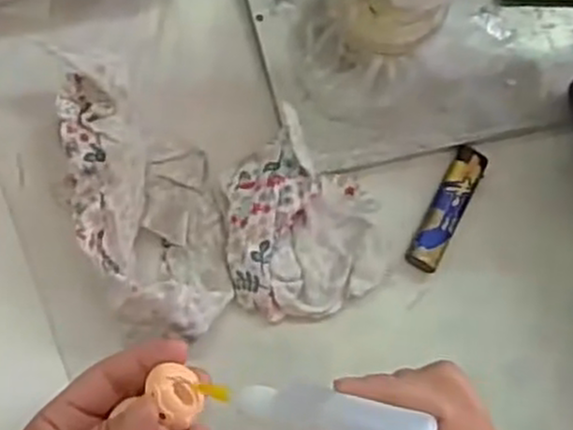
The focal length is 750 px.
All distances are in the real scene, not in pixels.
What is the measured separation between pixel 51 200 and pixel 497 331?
269 mm

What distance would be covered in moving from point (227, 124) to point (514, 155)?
0.583 ft

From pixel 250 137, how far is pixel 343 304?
0.112 meters

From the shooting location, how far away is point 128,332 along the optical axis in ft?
1.280

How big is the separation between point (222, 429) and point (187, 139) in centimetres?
16.6

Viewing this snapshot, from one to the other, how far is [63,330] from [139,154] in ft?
0.343

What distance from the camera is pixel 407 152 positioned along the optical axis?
45.4 cm

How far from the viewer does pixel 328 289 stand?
1.389ft

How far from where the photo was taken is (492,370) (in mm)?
442

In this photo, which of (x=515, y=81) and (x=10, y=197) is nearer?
(x=10, y=197)

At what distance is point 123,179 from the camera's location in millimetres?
394

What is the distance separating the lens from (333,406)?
0.289m

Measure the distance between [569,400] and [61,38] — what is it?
0.364m

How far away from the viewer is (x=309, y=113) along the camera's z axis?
1.468 ft

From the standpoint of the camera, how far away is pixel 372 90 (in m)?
0.443

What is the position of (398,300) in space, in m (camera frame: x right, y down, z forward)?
(0.064, 0.050, 0.434)

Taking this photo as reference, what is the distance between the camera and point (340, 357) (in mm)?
430

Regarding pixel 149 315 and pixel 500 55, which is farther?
pixel 500 55

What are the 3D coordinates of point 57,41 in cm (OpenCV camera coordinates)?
(-13.3, -10.0, 43.3)

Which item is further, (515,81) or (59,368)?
(515,81)

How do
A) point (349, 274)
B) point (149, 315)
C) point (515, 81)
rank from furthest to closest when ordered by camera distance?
point (515, 81), point (349, 274), point (149, 315)

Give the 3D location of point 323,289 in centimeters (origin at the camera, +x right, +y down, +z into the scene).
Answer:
(2.0, 4.2, 42.3)

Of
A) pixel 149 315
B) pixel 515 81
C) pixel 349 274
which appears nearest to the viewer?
pixel 149 315
